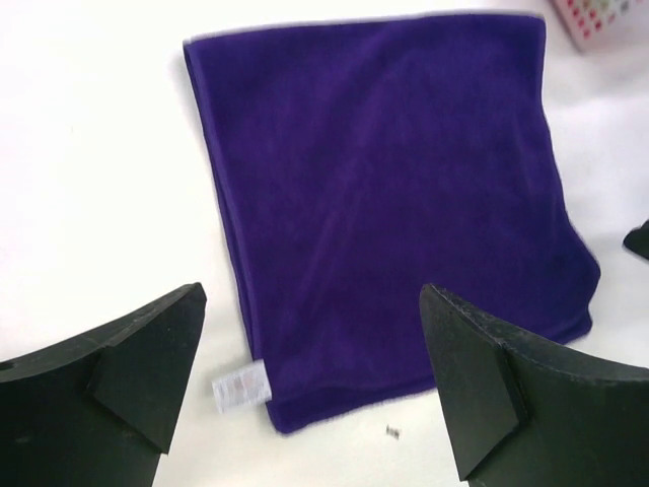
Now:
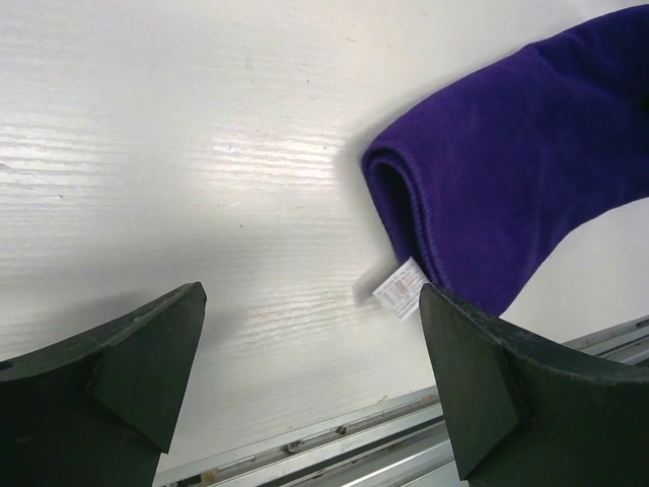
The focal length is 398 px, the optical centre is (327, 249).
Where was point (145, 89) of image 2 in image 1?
hidden
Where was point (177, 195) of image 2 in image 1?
hidden
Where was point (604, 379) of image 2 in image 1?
on the gripper
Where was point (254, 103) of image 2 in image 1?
hidden
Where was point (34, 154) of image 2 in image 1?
hidden
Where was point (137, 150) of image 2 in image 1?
hidden
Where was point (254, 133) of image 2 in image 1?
hidden
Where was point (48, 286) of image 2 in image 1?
out of view
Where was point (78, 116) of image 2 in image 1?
hidden
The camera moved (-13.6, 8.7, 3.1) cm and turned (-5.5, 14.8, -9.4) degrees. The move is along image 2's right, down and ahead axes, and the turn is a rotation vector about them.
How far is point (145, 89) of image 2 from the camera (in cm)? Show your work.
In image 1: hidden, so can't triangulate
Depth ≈ 16.6 cm
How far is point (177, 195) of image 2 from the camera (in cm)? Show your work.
In image 1: hidden, so can't triangulate
Depth ≈ 17.4 cm
